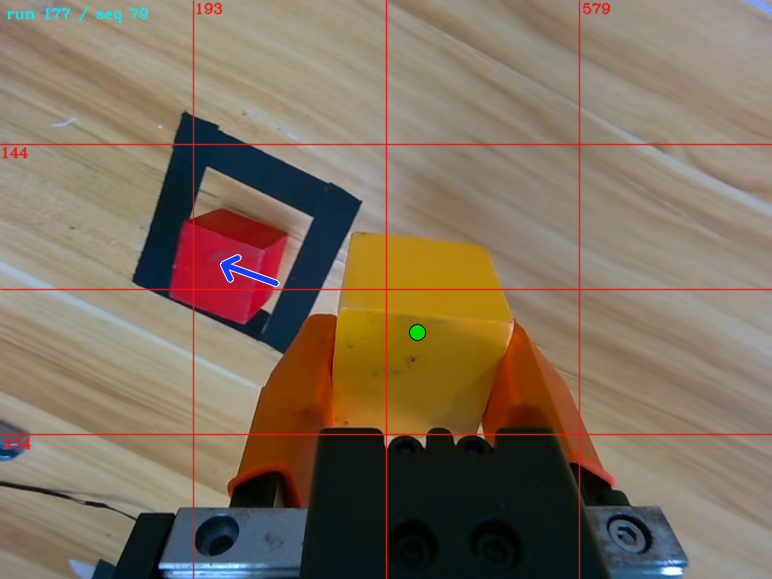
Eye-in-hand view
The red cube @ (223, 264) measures 5.2 centimeters across.
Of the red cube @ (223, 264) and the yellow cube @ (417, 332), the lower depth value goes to the yellow cube.
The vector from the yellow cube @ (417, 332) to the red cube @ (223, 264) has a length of 13.4 centimeters.
